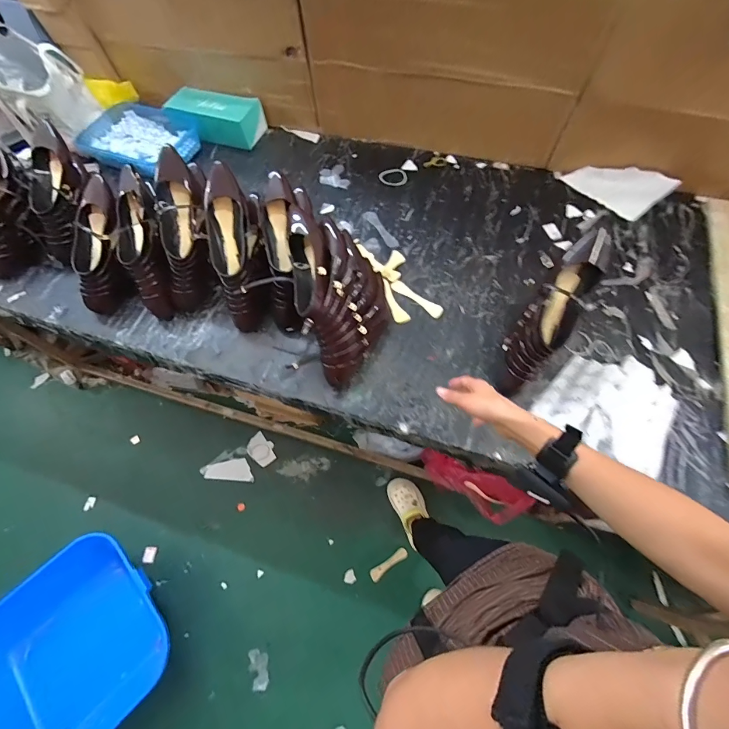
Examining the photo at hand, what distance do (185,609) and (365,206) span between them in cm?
145.6

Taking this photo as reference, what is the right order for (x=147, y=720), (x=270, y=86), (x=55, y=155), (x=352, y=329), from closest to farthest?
(x=352, y=329) → (x=55, y=155) → (x=270, y=86) → (x=147, y=720)

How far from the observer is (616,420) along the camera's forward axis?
0.690 metres

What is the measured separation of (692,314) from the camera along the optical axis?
81.0 cm

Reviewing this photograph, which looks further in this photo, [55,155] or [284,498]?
[284,498]

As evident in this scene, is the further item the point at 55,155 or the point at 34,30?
the point at 34,30

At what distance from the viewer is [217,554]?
4.210ft

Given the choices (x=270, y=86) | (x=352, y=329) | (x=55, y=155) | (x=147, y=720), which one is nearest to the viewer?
(x=352, y=329)

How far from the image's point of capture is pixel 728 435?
687 mm

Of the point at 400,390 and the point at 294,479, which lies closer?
the point at 400,390

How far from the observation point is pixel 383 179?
1.067 m

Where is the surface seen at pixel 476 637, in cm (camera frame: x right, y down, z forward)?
(13.1, 31.9, 41.0)

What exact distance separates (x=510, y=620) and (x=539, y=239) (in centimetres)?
87.7

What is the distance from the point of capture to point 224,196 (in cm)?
74.7

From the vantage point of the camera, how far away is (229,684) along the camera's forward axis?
1.123 metres

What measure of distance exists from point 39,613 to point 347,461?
117.1 cm

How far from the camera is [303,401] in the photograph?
76.9cm

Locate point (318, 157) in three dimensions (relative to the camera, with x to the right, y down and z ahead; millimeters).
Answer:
(-146, -650, 1101)

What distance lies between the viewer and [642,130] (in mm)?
1076

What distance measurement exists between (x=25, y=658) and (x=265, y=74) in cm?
201.7

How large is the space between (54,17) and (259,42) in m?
0.639

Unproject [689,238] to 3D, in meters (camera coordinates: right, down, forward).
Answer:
(0.834, -0.323, 0.900)

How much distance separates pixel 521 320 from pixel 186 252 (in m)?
0.761
